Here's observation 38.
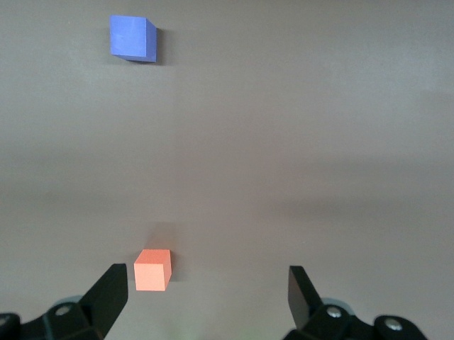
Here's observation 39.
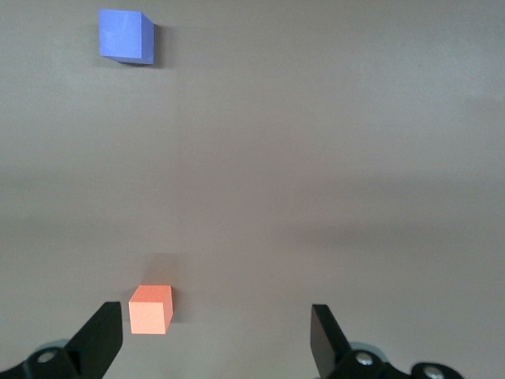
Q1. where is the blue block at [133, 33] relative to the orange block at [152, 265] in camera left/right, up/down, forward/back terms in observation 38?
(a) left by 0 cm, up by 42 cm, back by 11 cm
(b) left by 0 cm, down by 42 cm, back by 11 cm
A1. (a)

